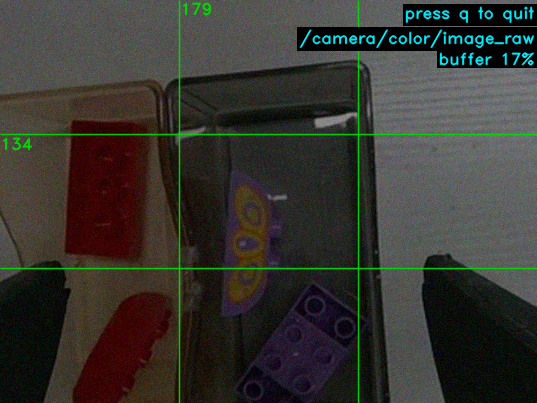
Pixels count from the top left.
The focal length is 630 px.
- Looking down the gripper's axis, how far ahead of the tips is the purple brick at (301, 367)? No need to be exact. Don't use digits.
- four centimetres
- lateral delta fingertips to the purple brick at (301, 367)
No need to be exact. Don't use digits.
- right: two centimetres
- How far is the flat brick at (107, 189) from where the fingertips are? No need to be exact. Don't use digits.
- sixteen centimetres
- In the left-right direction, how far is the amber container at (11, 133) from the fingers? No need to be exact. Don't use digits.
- left: ten centimetres
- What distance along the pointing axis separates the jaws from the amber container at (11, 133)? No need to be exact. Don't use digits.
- eleven centimetres
